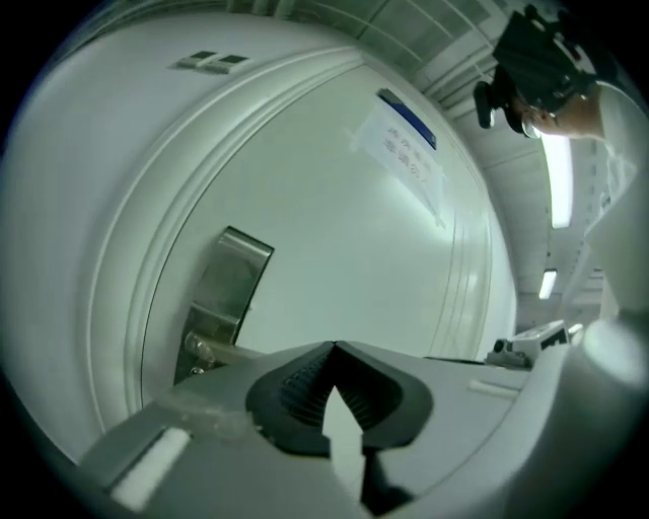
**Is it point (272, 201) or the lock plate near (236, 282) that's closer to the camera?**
The lock plate near (236, 282)

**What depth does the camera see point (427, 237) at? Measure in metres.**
0.342 metres

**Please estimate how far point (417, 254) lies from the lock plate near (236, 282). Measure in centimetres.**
35.4 centimetres

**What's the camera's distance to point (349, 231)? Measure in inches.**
10.1 inches

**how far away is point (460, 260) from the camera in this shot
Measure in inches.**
16.4 inches

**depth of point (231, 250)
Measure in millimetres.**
179 millimetres

